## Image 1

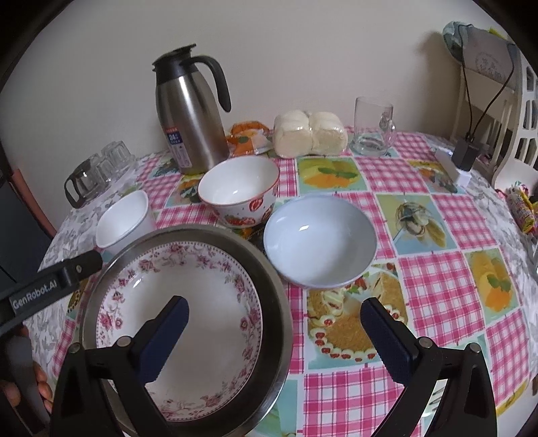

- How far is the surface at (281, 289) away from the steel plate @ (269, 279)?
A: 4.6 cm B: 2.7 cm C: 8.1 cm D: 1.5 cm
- D
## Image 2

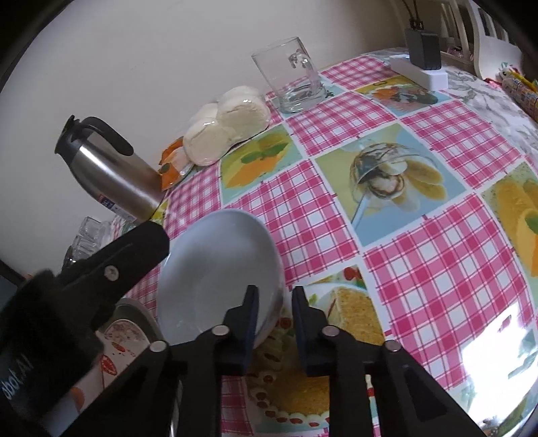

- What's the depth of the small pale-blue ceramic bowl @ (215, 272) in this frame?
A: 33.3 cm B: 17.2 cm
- B
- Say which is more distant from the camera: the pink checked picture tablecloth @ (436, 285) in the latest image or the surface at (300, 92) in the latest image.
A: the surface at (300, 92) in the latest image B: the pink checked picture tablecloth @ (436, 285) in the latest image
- A
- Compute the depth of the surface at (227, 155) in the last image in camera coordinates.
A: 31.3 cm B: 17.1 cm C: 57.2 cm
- A
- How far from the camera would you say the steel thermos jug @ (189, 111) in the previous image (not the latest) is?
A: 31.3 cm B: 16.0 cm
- A
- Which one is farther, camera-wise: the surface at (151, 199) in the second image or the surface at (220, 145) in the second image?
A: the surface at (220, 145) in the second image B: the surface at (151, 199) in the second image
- B
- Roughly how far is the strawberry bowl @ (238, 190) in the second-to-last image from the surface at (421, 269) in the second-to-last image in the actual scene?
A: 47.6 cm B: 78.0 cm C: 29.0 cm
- C
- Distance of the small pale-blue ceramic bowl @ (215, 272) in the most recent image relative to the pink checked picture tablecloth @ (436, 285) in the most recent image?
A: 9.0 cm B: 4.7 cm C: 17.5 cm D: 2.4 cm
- C
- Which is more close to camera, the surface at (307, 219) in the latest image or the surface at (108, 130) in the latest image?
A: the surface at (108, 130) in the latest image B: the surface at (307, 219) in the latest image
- B
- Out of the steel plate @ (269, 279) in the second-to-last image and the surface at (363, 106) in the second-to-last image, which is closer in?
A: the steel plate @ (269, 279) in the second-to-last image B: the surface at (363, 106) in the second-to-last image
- A
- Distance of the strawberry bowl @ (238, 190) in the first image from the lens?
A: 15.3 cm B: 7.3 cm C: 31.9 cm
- C
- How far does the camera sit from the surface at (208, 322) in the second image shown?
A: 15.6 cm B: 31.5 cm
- A
